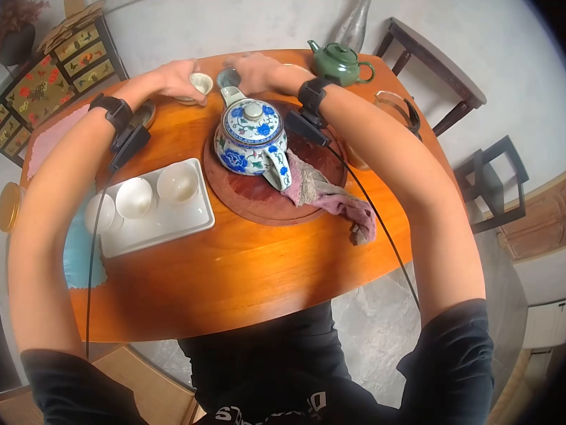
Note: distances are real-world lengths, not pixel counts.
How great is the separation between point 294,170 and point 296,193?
3.8 centimetres

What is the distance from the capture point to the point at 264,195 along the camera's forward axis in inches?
13.31

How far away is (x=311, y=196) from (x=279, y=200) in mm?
50

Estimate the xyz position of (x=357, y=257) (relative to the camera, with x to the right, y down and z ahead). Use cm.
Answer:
(12.9, 7.7, 35.5)

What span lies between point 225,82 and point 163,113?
14.7cm

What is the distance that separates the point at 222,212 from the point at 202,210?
0.032 metres

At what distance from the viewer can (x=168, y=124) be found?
361mm

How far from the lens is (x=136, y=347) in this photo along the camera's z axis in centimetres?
76.9

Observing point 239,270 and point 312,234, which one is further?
point 312,234

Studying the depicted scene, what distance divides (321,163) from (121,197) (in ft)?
1.087

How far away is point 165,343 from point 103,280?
0.826 metres

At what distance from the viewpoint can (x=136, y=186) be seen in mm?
266

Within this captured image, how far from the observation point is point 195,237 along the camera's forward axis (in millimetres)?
318

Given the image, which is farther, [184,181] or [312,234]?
[312,234]

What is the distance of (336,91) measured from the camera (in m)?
0.224

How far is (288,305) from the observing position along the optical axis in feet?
1.036

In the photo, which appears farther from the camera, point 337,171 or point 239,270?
point 337,171

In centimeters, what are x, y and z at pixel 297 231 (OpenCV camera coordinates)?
(2.3, 3.0, 35.1)

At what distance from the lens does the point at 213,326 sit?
286 mm

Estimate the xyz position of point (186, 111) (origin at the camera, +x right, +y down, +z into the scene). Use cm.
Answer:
(-19.4, -20.8, 38.0)

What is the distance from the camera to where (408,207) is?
0.212 meters
